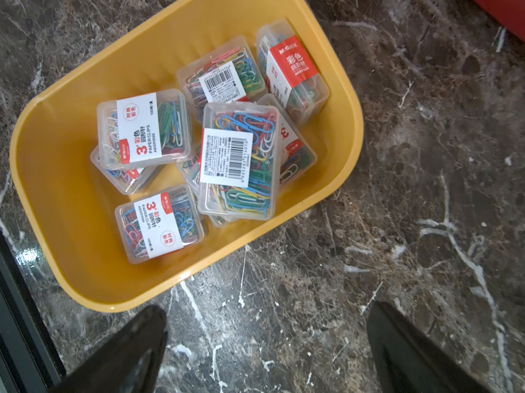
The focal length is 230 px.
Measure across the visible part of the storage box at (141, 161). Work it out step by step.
Physical span ≈ 24.5 cm
Opposite edges: (31, 225), (333, 51)
Span in pixels = √((333 − 31)² + (225 − 51)²) = 349 px
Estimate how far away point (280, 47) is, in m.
0.17
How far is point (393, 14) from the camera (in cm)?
21.9
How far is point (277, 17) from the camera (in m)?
0.18
